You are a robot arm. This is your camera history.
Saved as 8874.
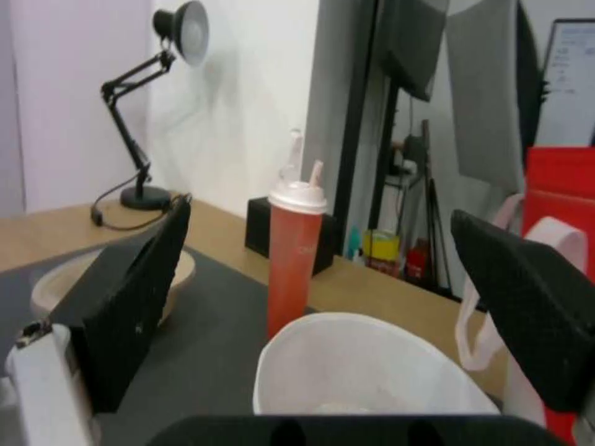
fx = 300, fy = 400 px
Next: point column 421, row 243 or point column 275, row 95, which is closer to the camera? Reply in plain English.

Between point column 275, row 95 and point column 421, row 243, the nearer to the camera turns out to be point column 275, row 95.

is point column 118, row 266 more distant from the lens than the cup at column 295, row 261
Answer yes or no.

No

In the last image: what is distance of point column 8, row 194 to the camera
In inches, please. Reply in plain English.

Point column 8, row 194 has a depth from the camera of 40.4in.

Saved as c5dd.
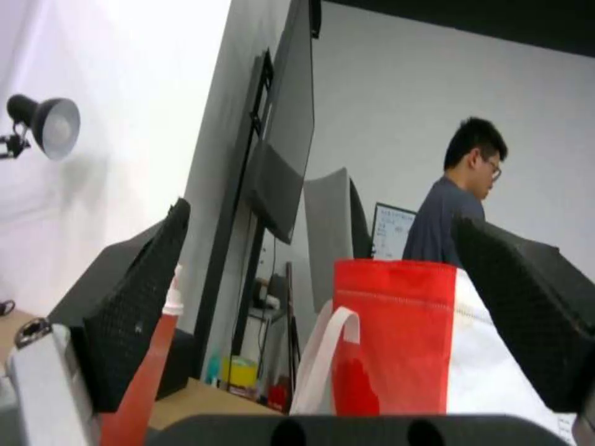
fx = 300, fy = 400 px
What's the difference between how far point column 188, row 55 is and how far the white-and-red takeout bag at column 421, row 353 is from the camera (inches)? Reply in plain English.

In this image, point column 188, row 55 is behind the white-and-red takeout bag at column 421, row 353 by roughly 24.2in.

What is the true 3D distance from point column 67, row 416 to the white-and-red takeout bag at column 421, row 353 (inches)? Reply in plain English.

As the crow flies, point column 67, row 416 to the white-and-red takeout bag at column 421, row 353 is 10.8in.

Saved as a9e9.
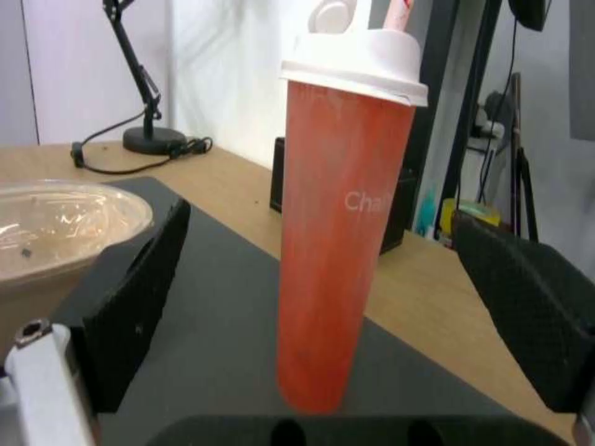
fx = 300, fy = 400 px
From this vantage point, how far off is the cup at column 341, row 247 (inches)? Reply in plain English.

The cup at column 341, row 247 sits 7.0in from the camera.

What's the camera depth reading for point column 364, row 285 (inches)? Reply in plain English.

Point column 364, row 285 is at a depth of 7.7in.

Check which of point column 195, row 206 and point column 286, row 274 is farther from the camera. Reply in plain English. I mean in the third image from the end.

From the camera's viewpoint, the farther of point column 195, row 206 and point column 286, row 274 is point column 195, row 206.

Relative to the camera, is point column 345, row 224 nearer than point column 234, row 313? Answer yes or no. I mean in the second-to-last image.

No

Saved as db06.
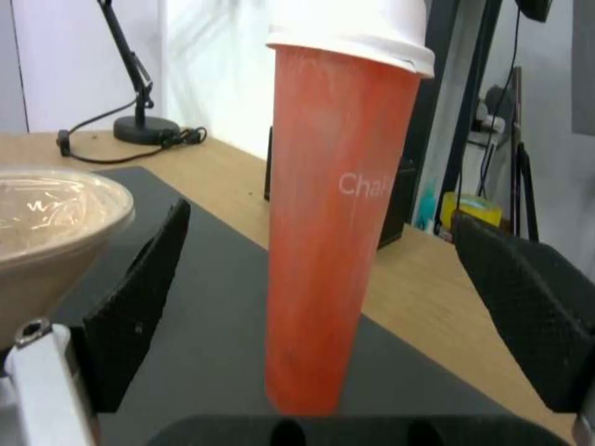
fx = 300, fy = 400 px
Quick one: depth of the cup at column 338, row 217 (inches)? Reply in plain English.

Relative to the camera, the cup at column 338, row 217 sits at a depth of 6.0in.

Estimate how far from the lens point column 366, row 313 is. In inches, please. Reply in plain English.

The camera is separated from point column 366, row 313 by 12.5in.

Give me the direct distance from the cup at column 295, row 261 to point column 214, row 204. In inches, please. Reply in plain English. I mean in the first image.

Point column 214, row 204 lies at a distance from the cup at column 295, row 261 of about 26.7in.

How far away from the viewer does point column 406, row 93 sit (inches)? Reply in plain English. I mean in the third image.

From where the picture was taken, point column 406, row 93 is about 6.0in away.

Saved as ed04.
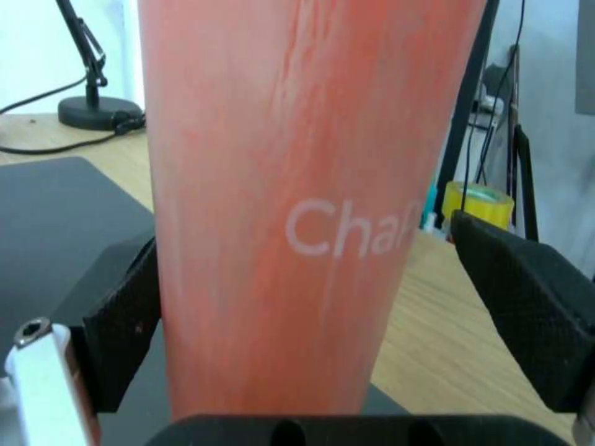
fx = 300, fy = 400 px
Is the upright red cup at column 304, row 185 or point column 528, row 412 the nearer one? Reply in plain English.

Comparing the upright red cup at column 304, row 185 and point column 528, row 412, the smaller distance from the camera belongs to the upright red cup at column 304, row 185.

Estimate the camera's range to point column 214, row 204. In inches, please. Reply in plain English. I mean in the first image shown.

The distance between the lens and point column 214, row 204 is 41.4in.

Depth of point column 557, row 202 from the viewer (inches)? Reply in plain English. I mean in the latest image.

The scene depth at point column 557, row 202 is 74.0in.

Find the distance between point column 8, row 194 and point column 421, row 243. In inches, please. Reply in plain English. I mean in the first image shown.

The 3D distance between point column 8, row 194 and point column 421, row 243 comes to 96.0in.

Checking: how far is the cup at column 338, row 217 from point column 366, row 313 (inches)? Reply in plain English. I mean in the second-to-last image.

distance from the cup at column 338, row 217 to point column 366, row 313 is roughly 7.4in

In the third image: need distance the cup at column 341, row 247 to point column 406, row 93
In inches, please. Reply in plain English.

As the crow flies, the cup at column 341, row 247 to point column 406, row 93 is 2.8in.

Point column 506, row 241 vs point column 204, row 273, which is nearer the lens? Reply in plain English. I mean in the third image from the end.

The nearer to the camera, of point column 506, row 241 and point column 204, row 273, is point column 506, row 241.

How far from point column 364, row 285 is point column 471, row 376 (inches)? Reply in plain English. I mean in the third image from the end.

Point column 471, row 376 and point column 364, row 285 are 6.6in apart.

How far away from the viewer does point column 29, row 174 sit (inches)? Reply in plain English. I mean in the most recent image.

The distance between the lens and point column 29, row 174 is 14.7in.

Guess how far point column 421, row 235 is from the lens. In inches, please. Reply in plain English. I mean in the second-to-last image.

Point column 421, row 235 has a depth from the camera of 19.5in.

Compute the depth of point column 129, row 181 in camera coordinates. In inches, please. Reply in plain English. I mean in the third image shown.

The depth of point column 129, row 181 is 21.0in.

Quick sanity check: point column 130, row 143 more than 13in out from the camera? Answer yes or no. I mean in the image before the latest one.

Yes

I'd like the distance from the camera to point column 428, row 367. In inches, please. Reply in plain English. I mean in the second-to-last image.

The photo places point column 428, row 367 at a depth of 10.3in.

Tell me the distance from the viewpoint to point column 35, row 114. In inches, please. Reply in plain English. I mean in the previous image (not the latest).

The distance between the lens and point column 35, row 114 is 33.6in.

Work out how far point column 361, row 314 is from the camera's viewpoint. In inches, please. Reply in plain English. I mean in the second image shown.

The depth of point column 361, row 314 is 13.0in.

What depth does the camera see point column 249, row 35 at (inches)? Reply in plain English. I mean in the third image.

The estimated depth of point column 249, row 35 from the camera is 29.0in.

